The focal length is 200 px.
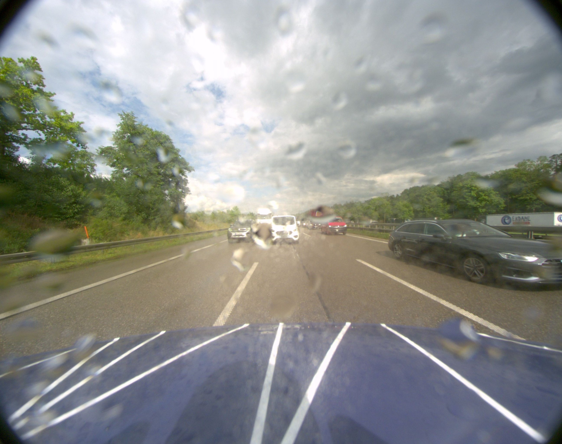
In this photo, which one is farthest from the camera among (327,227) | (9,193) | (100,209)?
(327,227)

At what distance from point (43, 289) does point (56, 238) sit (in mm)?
7655

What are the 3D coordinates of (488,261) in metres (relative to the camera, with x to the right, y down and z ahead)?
(4.48, 0.82, 4.28)

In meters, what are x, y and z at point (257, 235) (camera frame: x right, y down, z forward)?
(-2.29, 1.03, 18.04)

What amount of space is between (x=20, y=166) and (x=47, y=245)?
26.0 ft

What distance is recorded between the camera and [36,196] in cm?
1094

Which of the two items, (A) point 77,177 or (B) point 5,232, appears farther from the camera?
(A) point 77,177

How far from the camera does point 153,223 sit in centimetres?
1883

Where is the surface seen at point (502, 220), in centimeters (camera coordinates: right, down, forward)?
(5179, -93, 4627)

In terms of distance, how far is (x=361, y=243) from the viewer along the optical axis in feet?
44.6

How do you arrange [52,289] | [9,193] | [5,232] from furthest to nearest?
[9,193] > [5,232] > [52,289]

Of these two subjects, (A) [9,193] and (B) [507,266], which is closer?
(B) [507,266]

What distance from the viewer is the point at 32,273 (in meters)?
6.62

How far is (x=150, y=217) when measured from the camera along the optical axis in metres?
19.0

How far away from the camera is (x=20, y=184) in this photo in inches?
432

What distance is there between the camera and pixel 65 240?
1095cm

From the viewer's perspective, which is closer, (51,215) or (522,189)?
(51,215)

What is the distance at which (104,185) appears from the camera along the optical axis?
741 inches

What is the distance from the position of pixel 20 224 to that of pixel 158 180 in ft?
35.9

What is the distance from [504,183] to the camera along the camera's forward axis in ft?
210

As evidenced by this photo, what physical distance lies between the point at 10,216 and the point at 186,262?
9927mm

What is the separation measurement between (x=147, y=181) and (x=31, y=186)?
898 centimetres

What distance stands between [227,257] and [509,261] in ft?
29.9
